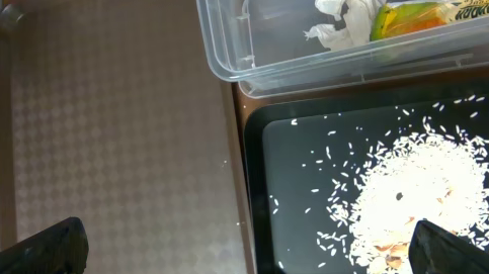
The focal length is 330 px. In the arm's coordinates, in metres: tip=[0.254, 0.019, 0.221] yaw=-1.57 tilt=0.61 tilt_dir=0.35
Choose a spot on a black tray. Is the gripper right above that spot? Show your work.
Black tray: at (262, 199)
Where the gripper would land: (300, 197)
Offset right in the image ≈ -0.036 m
Offset up in the image ≈ -0.003 m
Image right, in the arm's axes = (cos(yaw), sin(yaw)) = (cos(-1.57), sin(-1.57)) = (0.001, -1.000)
Image up, in the arm's axes = (-sin(yaw), cos(yaw)) = (1.000, 0.001)
Move = offset right × image right + offset up × image up = -0.036 × (0.001, -1.000) + (-0.003) × (1.000, 0.001) = (-0.003, 0.036) m
New position = tip + move = (0.254, 0.019) + (-0.003, 0.036) = (0.251, 0.055) m
Distance to move = √((-0.003)² + 0.036²) = 0.036 m
Lined up (within 0.02 m)? 0.036 ≥ 0.02, so no
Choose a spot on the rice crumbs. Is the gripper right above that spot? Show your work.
Rice crumbs: at (420, 190)
Where the gripper would land: (300, 197)
Offset right in the image ≈ 0.106 m
Offset up in the image ≈ 0.009 m
Image right, in the arm's axes = (cos(yaw), sin(yaw)) = (cos(-1.57), sin(-1.57)) = (0.001, -1.000)
Image up, in the arm's axes = (-sin(yaw), cos(yaw)) = (1.000, 0.001)
Move = offset right × image right + offset up × image up = 0.106 × (0.001, -1.000) + 0.009 × (1.000, 0.001) = (0.009, -0.106) m
New position = tip + move = (0.254, 0.019) + (0.009, -0.106) = (0.263, -0.087) m
Distance to move = √(0.009² + (-0.106)²) = 0.106 m
Lined up (within 0.02 m)? 0.106 ≥ 0.02, so no
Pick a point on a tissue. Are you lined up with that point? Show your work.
Tissue: at (352, 5)
Where the gripper would land: (300, 197)
Offset right in the image ≈ 0.050 m
Offset up in the image ≈ 0.169 m
Image right, in the arm's axes = (cos(yaw), sin(yaw)) = (cos(-1.57), sin(-1.57)) = (0.001, -1.000)
Image up, in the arm's axes = (-sin(yaw), cos(yaw)) = (1.000, 0.001)
Move = offset right × image right + offset up × image up = 0.050 × (0.001, -1.000) + 0.169 × (1.000, 0.001) = (0.169, -0.050) m
New position = tip + move = (0.254, 0.019) + (0.169, -0.050) = (0.423, -0.031) m
Distance to move = √(0.169² + (-0.050)²) = 0.176 m
Lined up (within 0.02 m)? 0.176 ≥ 0.02, so no
